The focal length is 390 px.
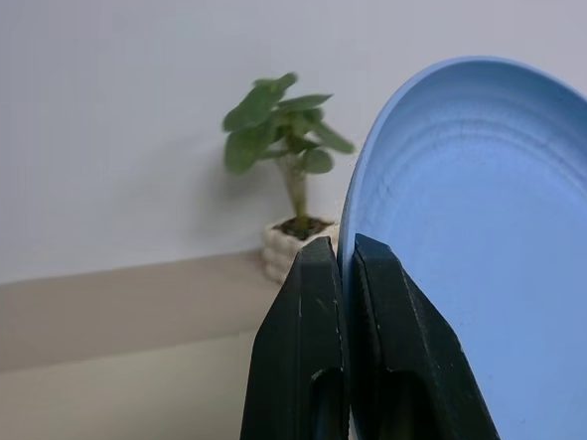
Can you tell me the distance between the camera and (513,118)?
165 mm

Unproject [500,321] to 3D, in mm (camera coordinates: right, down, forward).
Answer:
(69, 34, 129)

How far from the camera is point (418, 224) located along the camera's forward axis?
0.431ft

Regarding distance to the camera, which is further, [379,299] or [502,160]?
[502,160]

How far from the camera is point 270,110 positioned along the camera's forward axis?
0.48 metres

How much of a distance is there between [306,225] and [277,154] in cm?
11.1

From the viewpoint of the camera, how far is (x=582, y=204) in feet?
0.57

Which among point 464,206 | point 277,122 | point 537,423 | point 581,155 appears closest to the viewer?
point 537,423

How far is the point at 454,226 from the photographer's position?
0.14 meters

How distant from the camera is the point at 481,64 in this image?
150 mm

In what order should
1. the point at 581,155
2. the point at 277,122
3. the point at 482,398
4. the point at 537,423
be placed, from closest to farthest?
1. the point at 482,398
2. the point at 537,423
3. the point at 581,155
4. the point at 277,122

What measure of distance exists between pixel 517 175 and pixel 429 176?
51mm

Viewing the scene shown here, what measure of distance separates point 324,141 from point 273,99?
0.266ft

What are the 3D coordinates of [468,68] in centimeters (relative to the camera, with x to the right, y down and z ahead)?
(6.8, -5.9, 14.8)

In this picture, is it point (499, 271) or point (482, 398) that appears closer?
point (482, 398)

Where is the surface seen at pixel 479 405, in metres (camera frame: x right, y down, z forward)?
(0.027, 0.027, 0.057)

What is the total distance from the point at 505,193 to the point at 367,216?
0.245 feet

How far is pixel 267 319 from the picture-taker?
0.07 meters

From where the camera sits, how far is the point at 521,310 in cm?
13.6

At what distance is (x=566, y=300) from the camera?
0.15 meters

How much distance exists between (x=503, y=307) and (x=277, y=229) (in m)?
0.45

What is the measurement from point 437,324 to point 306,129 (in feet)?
1.46
